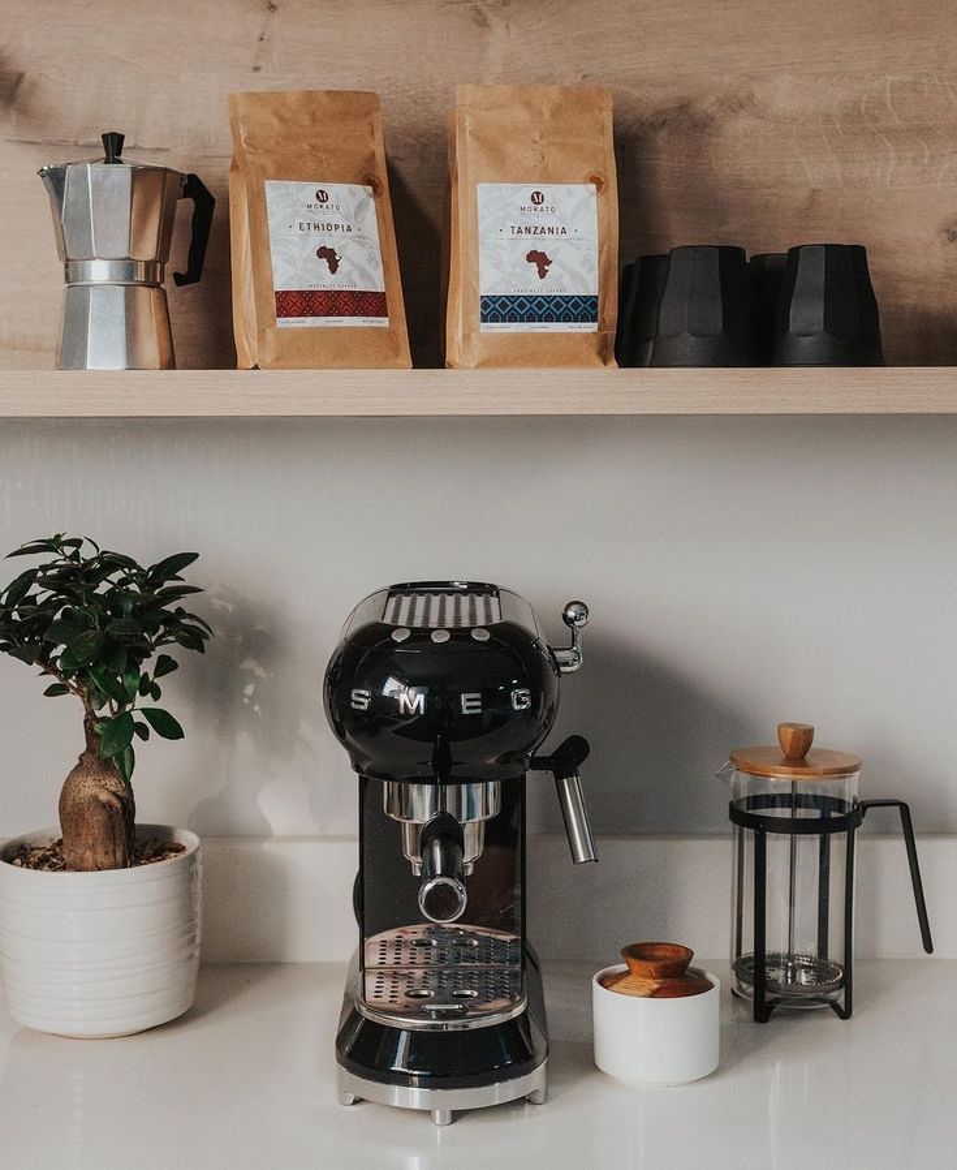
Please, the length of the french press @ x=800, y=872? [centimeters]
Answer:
Somewhere around 21.0cm.
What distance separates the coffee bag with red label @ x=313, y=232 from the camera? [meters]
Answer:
The coffee bag with red label @ x=313, y=232 sits about 1.391m away.
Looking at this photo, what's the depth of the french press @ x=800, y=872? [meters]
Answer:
It's 1.510m away.
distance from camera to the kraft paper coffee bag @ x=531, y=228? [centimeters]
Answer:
Somewhere near 138.6cm.
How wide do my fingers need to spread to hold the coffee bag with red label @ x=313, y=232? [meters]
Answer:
0.111m
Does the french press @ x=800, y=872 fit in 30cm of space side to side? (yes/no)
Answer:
Yes
